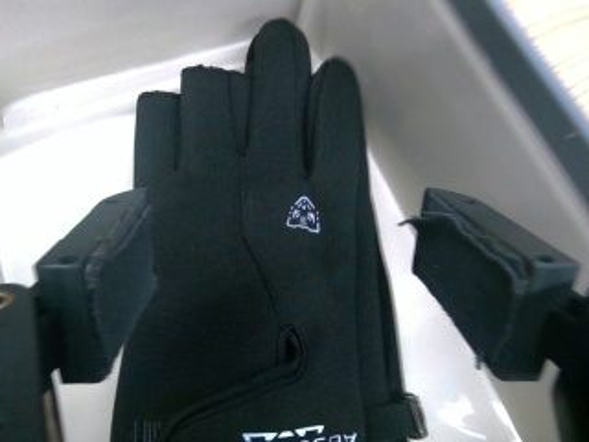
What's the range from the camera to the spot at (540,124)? 12.4 centimeters
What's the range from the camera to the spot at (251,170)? 18.3 centimeters
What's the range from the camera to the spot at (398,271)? 18.7 centimeters
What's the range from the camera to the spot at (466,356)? 18.0 centimeters
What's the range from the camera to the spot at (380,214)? 19.6 centimeters
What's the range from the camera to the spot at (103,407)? 14.2 centimeters
